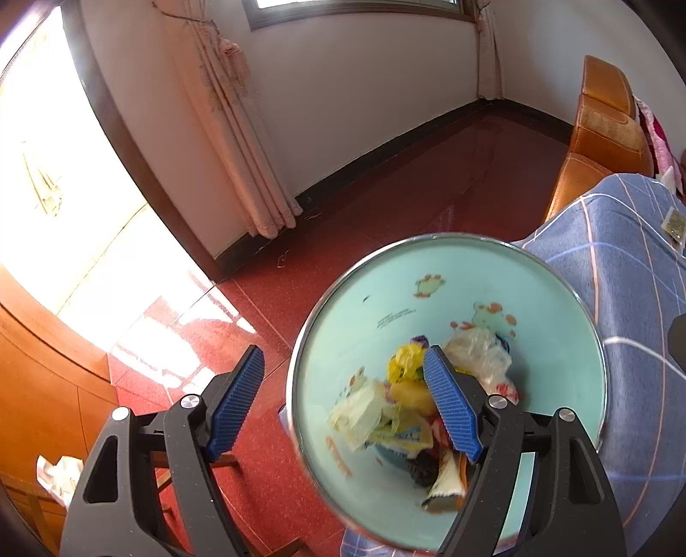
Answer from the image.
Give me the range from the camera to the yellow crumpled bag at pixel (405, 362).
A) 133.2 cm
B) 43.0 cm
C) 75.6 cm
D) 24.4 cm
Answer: D) 24.4 cm
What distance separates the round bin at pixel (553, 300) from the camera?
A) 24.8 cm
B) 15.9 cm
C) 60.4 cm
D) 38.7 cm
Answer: B) 15.9 cm
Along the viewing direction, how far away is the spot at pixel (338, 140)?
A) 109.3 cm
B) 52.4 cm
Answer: A) 109.3 cm
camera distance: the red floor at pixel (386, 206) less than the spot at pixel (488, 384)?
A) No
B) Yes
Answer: A) No
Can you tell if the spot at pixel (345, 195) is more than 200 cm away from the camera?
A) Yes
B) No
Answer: B) No
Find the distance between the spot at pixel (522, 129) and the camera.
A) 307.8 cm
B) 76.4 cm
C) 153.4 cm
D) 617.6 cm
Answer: C) 153.4 cm
